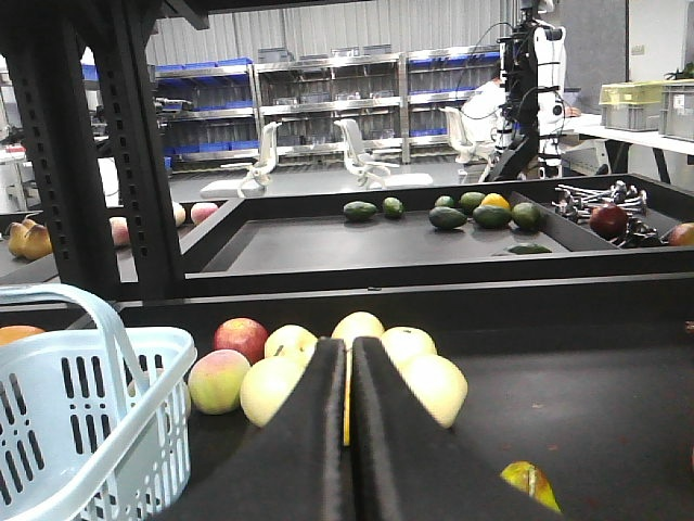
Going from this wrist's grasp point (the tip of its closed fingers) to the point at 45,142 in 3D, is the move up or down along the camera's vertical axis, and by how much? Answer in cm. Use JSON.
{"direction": "up", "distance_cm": 18.4}

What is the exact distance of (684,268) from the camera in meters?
0.887

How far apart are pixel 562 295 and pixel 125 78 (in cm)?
71.6

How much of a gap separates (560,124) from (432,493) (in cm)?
240.9

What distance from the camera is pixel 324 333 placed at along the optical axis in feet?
2.728

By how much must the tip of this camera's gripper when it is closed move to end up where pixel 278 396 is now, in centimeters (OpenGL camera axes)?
(-7.4, -13.5, -45.8)

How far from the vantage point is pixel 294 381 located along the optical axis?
590 mm

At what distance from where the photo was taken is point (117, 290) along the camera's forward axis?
0.942m

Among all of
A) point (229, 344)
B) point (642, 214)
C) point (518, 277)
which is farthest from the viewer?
point (642, 214)

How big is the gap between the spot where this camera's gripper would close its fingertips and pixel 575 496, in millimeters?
461

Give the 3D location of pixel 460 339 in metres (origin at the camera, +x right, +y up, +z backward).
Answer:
(0.169, -0.142, -0.798)

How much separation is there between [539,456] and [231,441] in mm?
328

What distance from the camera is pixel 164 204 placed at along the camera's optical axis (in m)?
0.872

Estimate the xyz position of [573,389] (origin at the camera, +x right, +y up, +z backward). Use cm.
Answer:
(27.2, -17.5, -65.0)

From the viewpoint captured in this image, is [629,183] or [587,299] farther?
[629,183]

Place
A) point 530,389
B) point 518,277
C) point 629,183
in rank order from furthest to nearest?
point 629,183 → point 518,277 → point 530,389

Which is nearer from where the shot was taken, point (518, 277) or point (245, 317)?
point (245, 317)

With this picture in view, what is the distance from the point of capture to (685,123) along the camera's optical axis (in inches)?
84.39

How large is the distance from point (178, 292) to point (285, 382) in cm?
40.1

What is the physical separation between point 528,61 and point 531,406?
1995 millimetres

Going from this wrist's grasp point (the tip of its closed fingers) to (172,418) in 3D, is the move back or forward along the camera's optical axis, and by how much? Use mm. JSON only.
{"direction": "forward", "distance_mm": 363}

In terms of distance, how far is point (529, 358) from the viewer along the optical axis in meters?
0.726

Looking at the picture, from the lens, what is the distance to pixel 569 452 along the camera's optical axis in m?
0.540

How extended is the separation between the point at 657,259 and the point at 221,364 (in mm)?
713

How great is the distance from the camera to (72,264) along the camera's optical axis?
0.873 m

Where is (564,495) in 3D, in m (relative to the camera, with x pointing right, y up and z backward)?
(0.195, -0.226, -0.485)

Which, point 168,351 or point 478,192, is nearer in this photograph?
point 168,351
